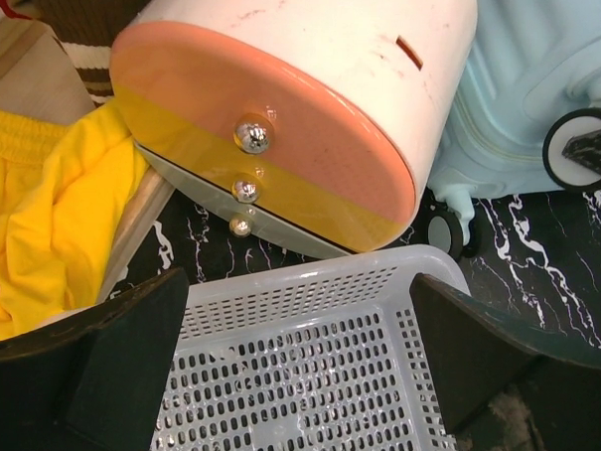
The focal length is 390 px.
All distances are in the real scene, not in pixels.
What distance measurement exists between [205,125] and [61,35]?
0.143m

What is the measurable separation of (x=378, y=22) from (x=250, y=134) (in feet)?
0.302

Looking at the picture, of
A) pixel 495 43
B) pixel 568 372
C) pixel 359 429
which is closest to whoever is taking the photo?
pixel 568 372

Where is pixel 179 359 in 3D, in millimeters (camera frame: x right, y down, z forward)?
(-115, 127, 366)

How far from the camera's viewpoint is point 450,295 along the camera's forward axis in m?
0.115

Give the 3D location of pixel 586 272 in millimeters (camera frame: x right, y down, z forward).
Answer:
(357, 59, 471)

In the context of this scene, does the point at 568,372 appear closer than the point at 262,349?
Yes

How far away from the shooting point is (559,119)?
270 millimetres

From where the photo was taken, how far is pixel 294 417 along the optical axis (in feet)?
1.195

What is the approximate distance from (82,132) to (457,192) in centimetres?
36.1

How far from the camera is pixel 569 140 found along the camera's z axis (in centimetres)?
26.2

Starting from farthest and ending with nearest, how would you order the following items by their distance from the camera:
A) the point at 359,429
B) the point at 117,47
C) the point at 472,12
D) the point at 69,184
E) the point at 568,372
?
the point at 359,429 > the point at 69,184 > the point at 472,12 > the point at 117,47 > the point at 568,372

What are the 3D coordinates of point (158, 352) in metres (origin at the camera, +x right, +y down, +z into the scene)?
(-0.043, 0.038, 0.117)

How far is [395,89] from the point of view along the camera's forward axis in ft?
0.672

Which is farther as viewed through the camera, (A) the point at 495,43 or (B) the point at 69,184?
(A) the point at 495,43

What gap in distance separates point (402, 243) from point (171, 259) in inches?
10.00

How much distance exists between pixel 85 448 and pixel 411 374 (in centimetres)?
35.6

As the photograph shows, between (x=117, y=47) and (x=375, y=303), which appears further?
(x=375, y=303)

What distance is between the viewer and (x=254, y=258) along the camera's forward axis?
16.17 inches

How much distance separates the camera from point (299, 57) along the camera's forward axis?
185mm

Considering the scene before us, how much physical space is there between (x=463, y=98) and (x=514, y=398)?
1.219 ft

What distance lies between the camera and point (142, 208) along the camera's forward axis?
356mm

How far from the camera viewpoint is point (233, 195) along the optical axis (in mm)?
284
